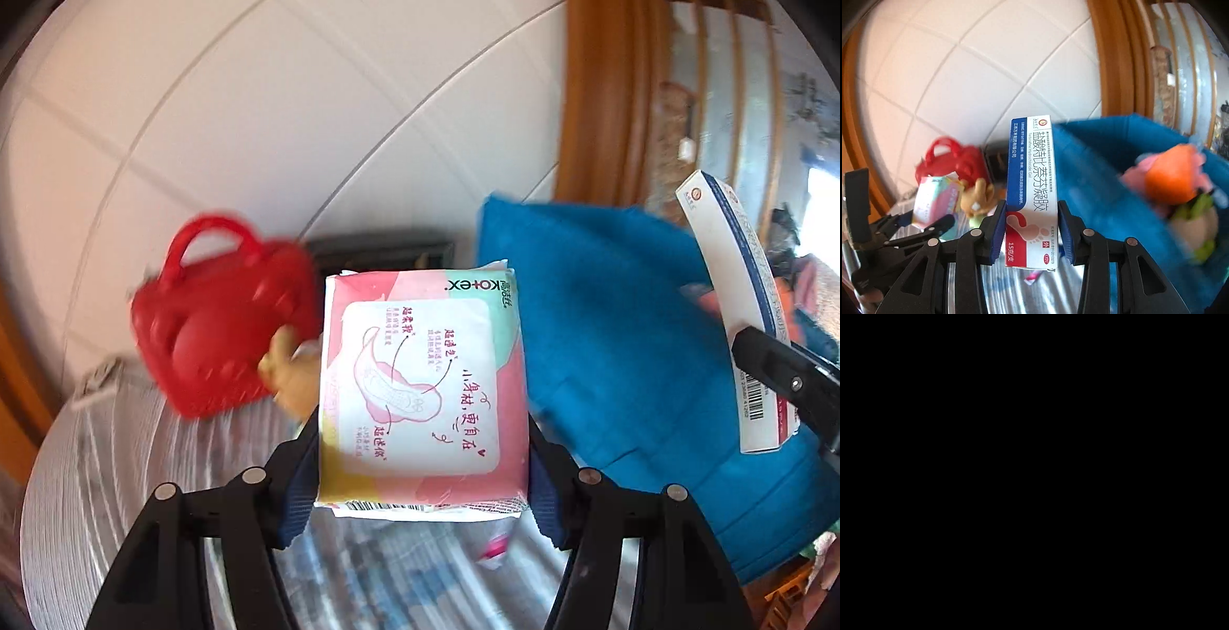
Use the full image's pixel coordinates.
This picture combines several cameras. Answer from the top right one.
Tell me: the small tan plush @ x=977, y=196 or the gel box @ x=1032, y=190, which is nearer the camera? The gel box
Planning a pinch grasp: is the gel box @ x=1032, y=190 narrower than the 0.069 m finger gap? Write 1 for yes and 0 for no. 1
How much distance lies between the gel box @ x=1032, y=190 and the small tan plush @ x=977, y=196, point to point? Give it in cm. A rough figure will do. Around 36 cm
